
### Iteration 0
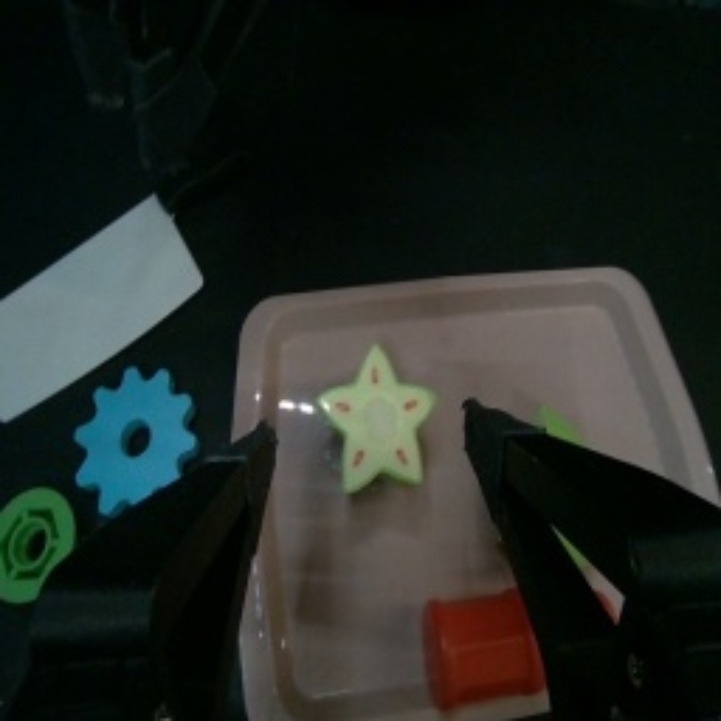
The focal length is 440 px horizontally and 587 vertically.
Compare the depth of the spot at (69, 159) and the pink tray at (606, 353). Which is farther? the spot at (69, 159)
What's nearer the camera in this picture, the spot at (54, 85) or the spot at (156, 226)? the spot at (156, 226)

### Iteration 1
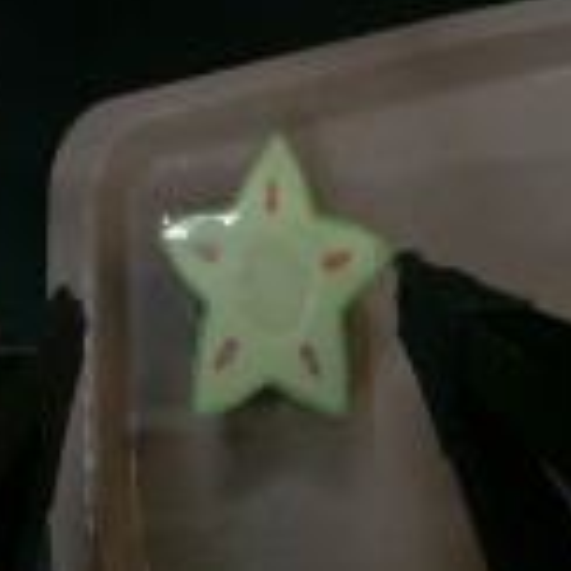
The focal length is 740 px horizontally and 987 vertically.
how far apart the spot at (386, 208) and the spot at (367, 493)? 55 millimeters

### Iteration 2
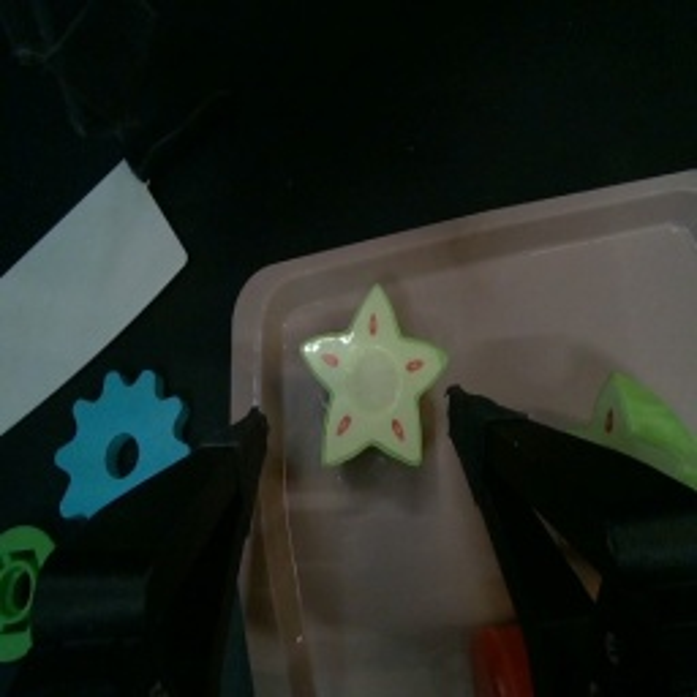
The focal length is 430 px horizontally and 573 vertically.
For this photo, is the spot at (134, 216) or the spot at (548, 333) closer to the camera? the spot at (548, 333)
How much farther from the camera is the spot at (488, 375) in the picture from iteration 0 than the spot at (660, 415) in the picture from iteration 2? 100 millimeters
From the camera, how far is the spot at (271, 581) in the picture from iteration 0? 196 millimeters
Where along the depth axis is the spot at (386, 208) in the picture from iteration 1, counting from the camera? 198 millimeters
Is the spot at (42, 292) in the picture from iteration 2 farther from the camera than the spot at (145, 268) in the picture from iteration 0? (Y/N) N
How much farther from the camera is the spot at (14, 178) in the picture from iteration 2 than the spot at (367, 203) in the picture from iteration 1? 35 millimeters
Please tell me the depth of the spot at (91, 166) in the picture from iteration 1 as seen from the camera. 198 millimeters
